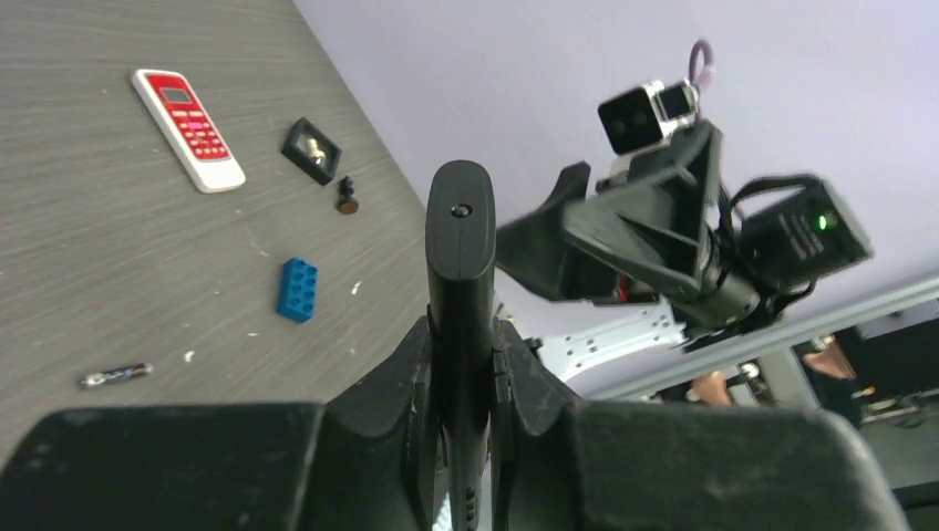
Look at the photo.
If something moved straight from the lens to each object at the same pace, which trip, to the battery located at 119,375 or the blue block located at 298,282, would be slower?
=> the blue block
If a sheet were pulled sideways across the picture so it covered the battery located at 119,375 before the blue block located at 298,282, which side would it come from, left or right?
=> left
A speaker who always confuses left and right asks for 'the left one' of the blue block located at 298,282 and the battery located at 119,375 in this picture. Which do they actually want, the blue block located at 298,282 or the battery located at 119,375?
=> the blue block
